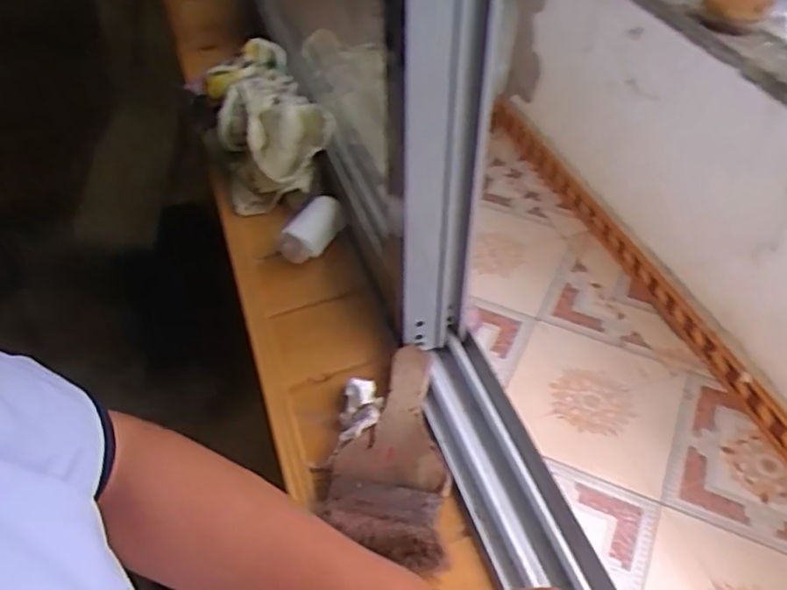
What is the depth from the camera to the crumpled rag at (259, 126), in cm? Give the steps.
Opposite edges: (236, 55), (300, 204)
Actual size across the line of sight ≈ 21.3 cm
Size in pixels = √((300 - 236)² + (204 - 55)²) = 162 px
Focal length ≈ 650 px
Depth = focal length × actual size / size in pixels = 650 × 21.3 / 162 = 85.5 cm
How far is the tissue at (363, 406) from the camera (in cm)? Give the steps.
Opposite edges: (354, 377), (343, 442)
Actual size across the line of sight ≈ 5.7 cm
Size in pixels = √((354 - 343)² + (442 - 377)²) = 66 px
Depth = focal length × actual size / size in pixels = 650 × 5.7 / 66 = 56.1 cm
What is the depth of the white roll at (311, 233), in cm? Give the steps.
Opposite edges: (339, 203), (284, 258)
Actual size across the line of sight ≈ 8.7 cm
Size in pixels = √((339 - 284)² + (258 - 203)²) = 78 px
Depth = focal length × actual size / size in pixels = 650 × 8.7 / 78 = 72.5 cm
